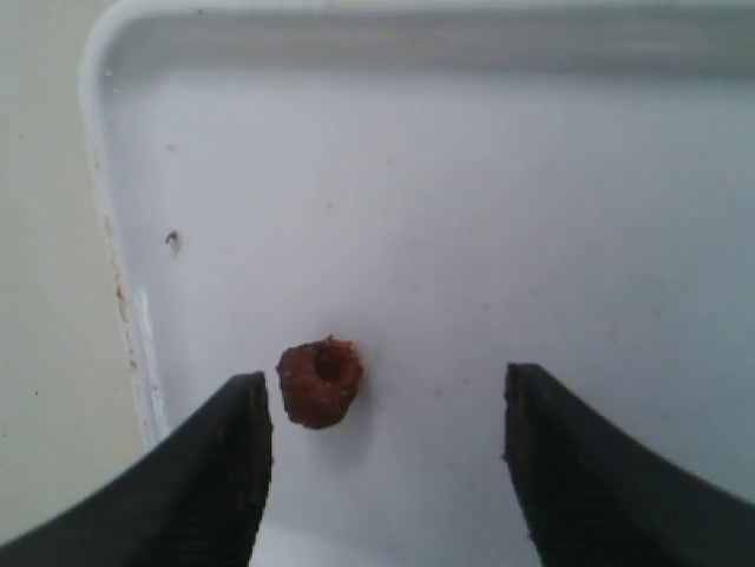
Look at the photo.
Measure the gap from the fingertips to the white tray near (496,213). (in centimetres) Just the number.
5.6

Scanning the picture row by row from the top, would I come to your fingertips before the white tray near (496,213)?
no

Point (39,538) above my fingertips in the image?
no

